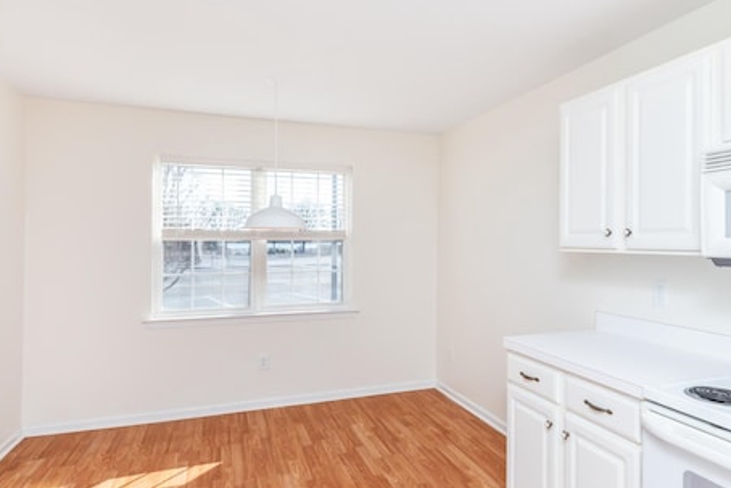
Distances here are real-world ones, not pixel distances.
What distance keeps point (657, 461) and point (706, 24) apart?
6.12ft

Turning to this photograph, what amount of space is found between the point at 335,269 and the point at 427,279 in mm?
903

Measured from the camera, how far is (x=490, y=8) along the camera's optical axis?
7.02 feet

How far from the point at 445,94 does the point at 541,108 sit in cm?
69

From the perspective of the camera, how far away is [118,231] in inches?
158

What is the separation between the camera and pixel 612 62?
2.58 metres

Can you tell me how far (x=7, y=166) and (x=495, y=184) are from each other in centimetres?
343

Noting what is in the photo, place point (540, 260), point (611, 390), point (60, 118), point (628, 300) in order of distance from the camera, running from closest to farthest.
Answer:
point (611, 390) → point (628, 300) → point (540, 260) → point (60, 118)

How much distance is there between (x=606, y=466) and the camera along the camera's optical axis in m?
1.82

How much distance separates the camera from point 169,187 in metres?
4.18

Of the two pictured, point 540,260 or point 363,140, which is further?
point 363,140

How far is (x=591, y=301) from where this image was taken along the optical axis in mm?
2746

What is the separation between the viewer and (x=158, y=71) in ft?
10.4

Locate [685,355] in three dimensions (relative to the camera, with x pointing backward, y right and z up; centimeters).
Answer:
(-207, 143, -50)

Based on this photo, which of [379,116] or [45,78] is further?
[379,116]

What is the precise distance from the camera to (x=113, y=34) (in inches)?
103

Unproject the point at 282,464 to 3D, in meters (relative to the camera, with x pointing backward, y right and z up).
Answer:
(-3.26, -0.51, -1.41)

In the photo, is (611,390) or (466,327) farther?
(466,327)

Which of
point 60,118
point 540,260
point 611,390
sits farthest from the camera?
point 60,118

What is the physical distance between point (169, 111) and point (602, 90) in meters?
3.32

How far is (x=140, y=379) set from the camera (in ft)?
13.4

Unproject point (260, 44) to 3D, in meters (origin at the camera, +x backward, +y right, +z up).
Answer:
(-2.65, -0.55, 1.07)

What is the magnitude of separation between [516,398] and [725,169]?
1.43m
